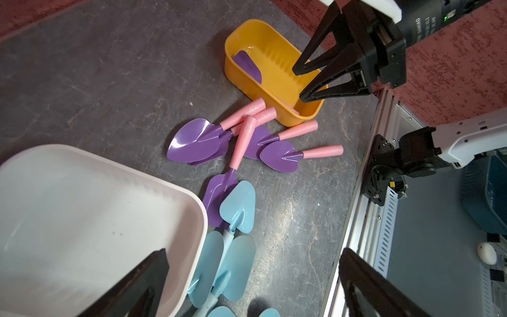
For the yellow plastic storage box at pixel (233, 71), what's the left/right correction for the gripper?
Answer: Left 3.9 cm.
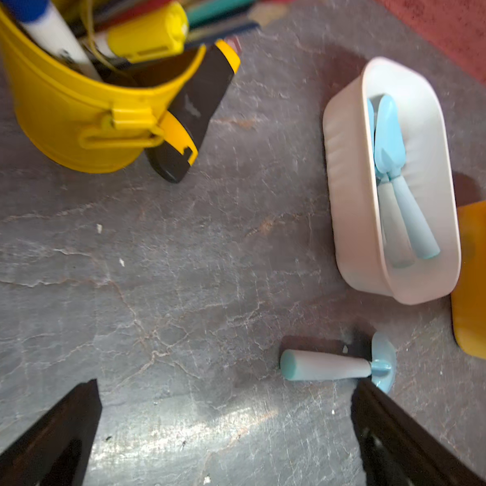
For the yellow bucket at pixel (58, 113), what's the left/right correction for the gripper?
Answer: Left 7.9 cm.
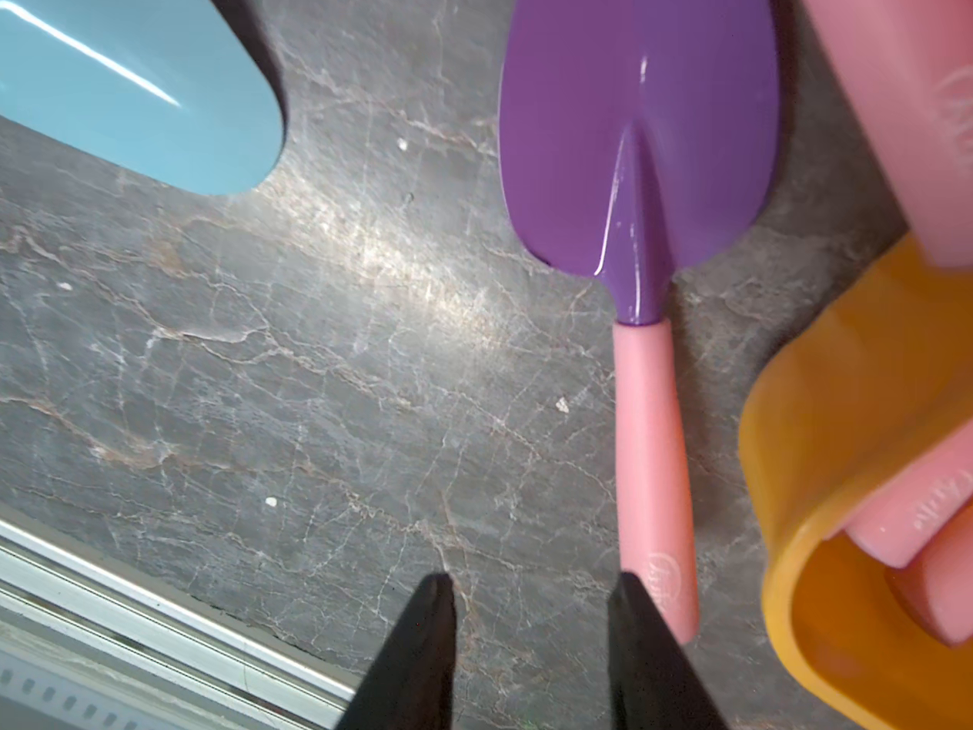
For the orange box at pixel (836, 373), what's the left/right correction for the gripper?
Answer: Right 7.8 cm.
